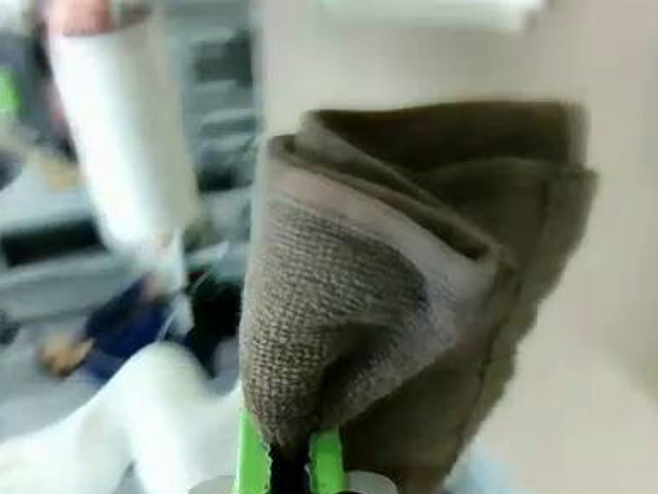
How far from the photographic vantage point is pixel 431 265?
0.113 metres

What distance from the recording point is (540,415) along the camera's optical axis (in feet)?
1.311

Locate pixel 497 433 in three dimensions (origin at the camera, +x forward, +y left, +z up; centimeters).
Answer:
(45.2, -13.1, -14.2)

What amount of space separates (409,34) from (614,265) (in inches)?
9.21

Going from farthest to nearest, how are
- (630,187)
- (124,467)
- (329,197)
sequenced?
(124,467) → (630,187) → (329,197)

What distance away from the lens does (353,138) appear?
0.136 metres

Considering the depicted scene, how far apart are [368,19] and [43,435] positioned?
569 millimetres

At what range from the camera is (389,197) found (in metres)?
0.118

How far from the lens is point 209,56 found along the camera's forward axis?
2.020 meters

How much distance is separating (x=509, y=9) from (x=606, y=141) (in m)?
0.102

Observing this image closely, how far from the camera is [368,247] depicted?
4.55 inches

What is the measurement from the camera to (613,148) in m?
0.300

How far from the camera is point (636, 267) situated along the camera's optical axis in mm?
301

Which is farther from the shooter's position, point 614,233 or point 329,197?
point 614,233

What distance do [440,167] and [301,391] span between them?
5.7 centimetres

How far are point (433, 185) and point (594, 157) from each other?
21.9 centimetres

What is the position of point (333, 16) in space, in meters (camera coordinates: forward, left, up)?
(0.552, -0.007, 0.214)

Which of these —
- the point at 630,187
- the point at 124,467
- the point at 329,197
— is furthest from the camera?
the point at 124,467

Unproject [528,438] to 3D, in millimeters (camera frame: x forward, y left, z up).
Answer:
(417, -145, -136)

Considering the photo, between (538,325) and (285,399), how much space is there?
305 mm

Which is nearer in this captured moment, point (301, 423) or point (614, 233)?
point (301, 423)

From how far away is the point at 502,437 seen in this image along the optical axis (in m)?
0.447
